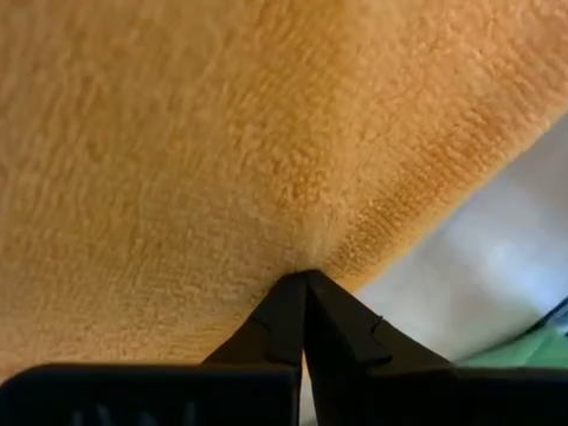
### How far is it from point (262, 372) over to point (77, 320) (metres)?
Roughly 0.063m

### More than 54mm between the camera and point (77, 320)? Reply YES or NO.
YES

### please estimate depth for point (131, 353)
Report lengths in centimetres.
Roughly 9.4cm

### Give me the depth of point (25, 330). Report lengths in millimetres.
Roughly 75mm

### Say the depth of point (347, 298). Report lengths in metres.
Roughly 0.081m

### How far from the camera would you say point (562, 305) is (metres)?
Roughly 0.320m

